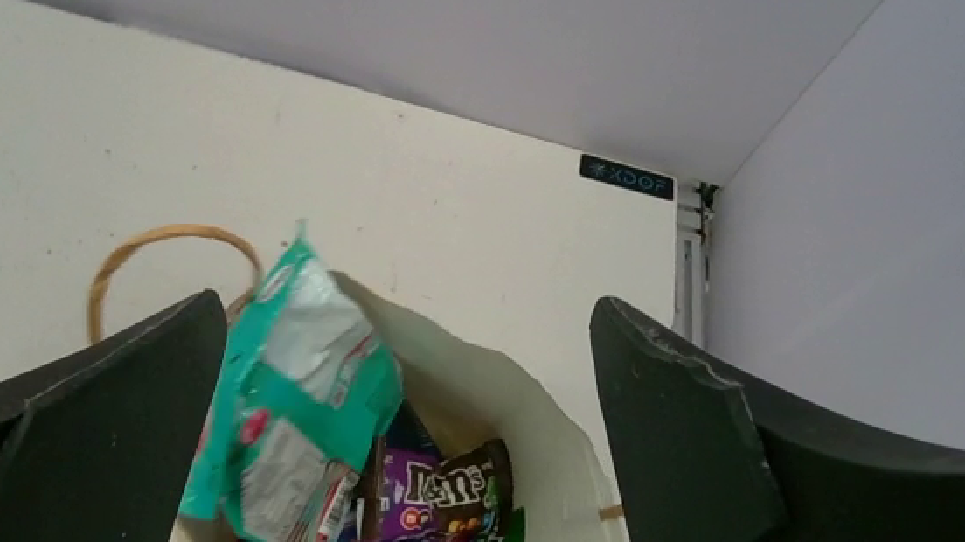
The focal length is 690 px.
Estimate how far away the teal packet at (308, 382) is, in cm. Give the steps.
Actual size ≈ 12.6 cm
Edges: (238, 534), (347, 299)
Size in pixels = √((347 - 238)² + (534 - 299)²) = 259 px
Depth = focal length · actual size / size in pixels = 690 · 12.6 / 259 = 33.6 cm
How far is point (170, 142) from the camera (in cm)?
70.0
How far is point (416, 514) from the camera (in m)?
0.387
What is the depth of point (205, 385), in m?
0.141
